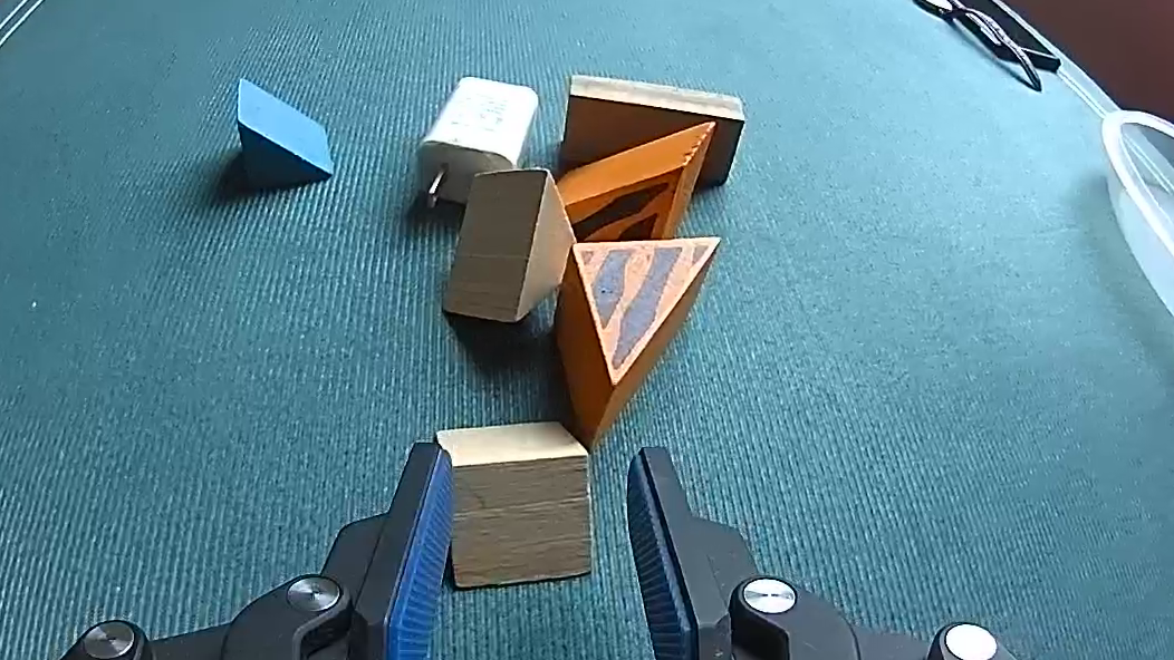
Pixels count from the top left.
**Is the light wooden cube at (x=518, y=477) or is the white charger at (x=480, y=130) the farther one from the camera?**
white charger

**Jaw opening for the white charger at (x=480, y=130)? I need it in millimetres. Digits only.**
29

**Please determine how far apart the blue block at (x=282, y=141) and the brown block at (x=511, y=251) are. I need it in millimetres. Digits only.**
88

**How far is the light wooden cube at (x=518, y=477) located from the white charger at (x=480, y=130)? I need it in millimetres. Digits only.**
111

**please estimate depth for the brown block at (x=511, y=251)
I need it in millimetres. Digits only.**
170

